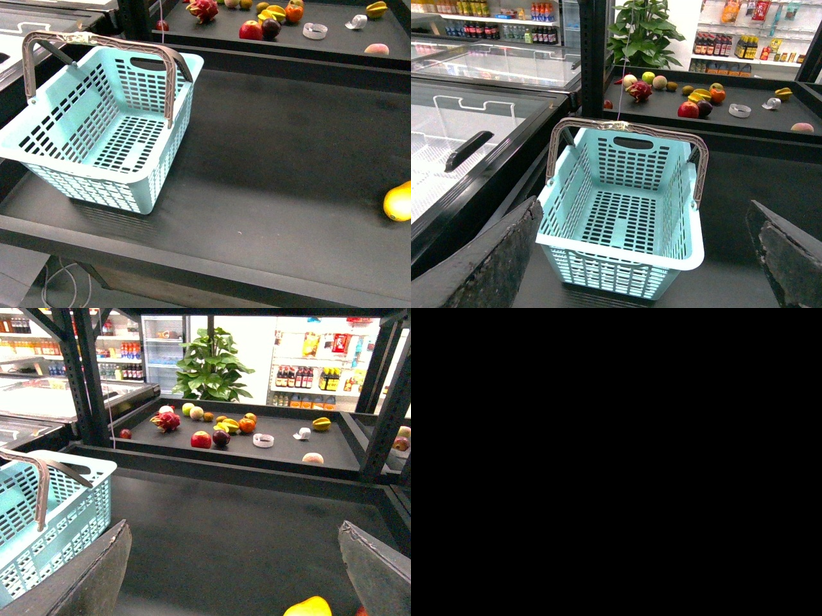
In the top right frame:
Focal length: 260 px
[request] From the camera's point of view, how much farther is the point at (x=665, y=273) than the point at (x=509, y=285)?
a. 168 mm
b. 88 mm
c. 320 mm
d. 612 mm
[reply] c.
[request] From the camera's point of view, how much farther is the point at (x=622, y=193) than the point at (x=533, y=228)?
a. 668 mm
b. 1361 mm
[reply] a.
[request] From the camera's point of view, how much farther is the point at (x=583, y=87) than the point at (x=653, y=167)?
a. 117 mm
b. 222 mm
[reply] b.
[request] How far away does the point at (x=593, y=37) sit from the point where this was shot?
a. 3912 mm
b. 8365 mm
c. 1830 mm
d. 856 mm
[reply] d.
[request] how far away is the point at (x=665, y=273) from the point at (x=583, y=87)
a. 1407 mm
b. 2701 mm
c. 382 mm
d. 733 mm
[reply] d.
